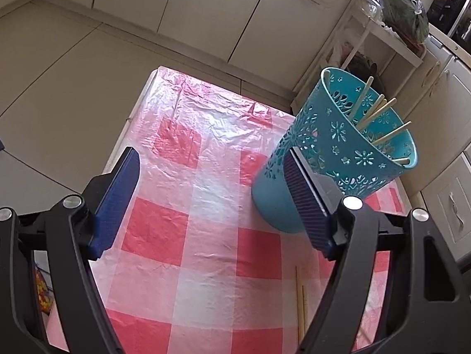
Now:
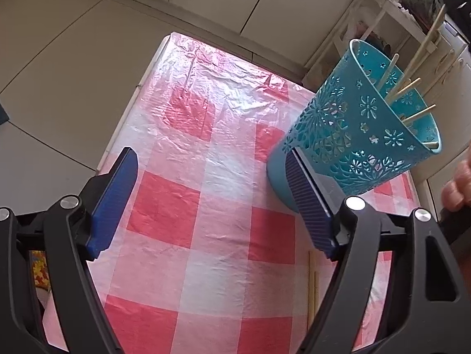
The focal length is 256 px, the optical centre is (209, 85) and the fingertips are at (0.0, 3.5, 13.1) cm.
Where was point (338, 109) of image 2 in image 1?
[311, 134]
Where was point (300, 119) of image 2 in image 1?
[279, 144]
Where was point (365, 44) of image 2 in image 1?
[339, 71]
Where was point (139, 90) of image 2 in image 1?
[129, 123]
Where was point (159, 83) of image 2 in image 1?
[147, 116]
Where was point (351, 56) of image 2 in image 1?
[322, 86]
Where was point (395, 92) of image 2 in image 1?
[371, 114]
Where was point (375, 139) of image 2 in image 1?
[346, 160]
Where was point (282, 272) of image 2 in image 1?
[270, 287]
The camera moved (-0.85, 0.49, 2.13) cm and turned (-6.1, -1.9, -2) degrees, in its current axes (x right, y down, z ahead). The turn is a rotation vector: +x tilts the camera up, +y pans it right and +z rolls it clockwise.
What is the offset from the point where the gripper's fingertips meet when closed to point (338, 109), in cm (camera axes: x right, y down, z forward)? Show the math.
Same point in image 1: (311, 134)
Lens distortion: too large to triangulate
Depth ≈ 18.3 cm
Right of the camera ≈ 10.1 cm
Down from the camera ≈ 1.9 cm
From the fingertips = (right, down, depth) - fingertips = (10.1, 1.9, 18.3) - (0.0, 3.5, 13.1) = (10.1, -1.6, 5.2) cm
Between the fingers? no
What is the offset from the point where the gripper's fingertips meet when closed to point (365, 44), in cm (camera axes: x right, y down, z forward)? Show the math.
Same point in image 1: (339, 71)
Lens distortion: too large to triangulate
Depth ≈ 22.0 cm
Right of the camera ≈ 15.6 cm
Down from the camera ≈ -4.0 cm
From the fingertips = (right, down, depth) - fingertips = (15.6, -4.0, 22.0) - (0.0, 3.5, 13.1) = (15.6, -7.5, 8.9) cm
Between the fingers? no
